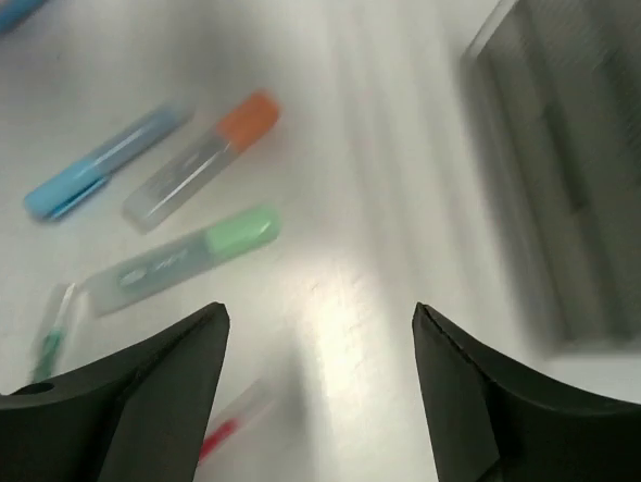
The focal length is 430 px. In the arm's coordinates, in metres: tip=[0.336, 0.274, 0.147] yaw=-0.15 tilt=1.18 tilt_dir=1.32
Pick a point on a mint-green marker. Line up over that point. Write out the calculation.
Mint-green marker: at (167, 266)
Spot straight below the gripper: (279, 348)
Gap right in the image ~ -0.069 m
Gap up in the image ~ 0.044 m
Image right, in the arm's axes = (cos(yaw), sin(yaw)) = (cos(-0.15), sin(-0.15)) = (0.989, -0.149)
Image up, in the arm's axes = (-sin(yaw), cos(yaw)) = (0.149, 0.989)
Move = gap right * image right + gap up * image up = -0.069 * (0.989, -0.149) + 0.044 * (0.149, 0.989) = (-0.062, 0.054) m
New position = tip + move = (0.336, 0.274) + (-0.062, 0.054) = (0.274, 0.328) m
Distance to move = sqrt((-0.062)**2 + 0.054**2) = 0.082 m
Already lined up (within 0.02 m)? 0.082 >= 0.02, so no
